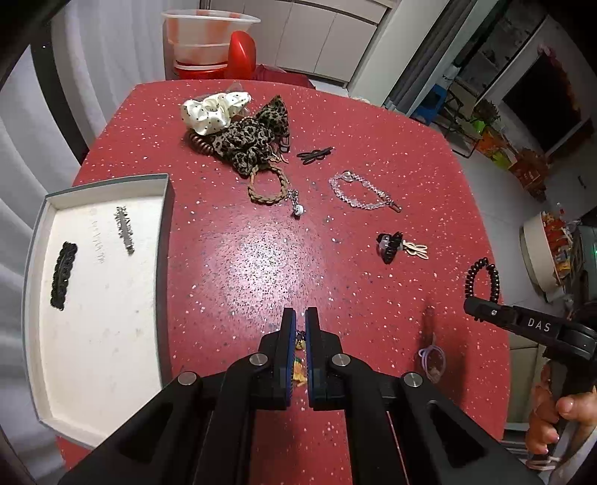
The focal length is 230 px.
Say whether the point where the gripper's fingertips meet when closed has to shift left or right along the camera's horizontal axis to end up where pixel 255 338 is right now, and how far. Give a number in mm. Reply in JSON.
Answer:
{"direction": "left", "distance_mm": 44}

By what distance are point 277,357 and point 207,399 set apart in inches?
1.24

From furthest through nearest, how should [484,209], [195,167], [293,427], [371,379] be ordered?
1. [484,209]
2. [195,167]
3. [293,427]
4. [371,379]

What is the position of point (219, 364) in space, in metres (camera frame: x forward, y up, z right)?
(0.193, -0.105, -0.077)

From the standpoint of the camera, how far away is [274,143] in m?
0.303

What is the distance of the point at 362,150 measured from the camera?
0.351m

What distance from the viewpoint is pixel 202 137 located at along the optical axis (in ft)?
0.850

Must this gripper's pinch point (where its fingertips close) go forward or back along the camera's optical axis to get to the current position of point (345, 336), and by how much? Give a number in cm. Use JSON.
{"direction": "forward", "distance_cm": 10.4}

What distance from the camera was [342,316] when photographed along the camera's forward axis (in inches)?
9.51

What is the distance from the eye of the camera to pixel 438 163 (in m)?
0.414

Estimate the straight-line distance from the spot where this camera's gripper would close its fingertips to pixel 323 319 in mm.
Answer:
113

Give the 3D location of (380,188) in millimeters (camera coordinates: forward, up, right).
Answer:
(326, 102, 121)

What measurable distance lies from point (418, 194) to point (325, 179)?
17.3cm

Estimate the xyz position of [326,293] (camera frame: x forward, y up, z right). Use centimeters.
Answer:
(24.6, -4.1, 2.8)

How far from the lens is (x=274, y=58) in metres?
1.194

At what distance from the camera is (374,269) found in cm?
27.2

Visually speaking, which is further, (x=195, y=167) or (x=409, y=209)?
(x=409, y=209)

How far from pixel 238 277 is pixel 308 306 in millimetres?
78

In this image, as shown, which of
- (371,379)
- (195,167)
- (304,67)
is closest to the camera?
(371,379)

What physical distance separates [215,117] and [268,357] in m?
0.280

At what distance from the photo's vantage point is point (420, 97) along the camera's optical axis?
3.859 feet

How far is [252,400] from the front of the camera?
6.4cm

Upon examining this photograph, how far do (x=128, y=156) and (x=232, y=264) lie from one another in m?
0.234

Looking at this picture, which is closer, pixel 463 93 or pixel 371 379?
pixel 371 379

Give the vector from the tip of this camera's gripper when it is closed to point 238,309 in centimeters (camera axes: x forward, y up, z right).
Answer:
(8.7, -1.8, -6.0)

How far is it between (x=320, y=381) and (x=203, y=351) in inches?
6.50

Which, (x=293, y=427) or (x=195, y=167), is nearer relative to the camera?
(x=293, y=427)
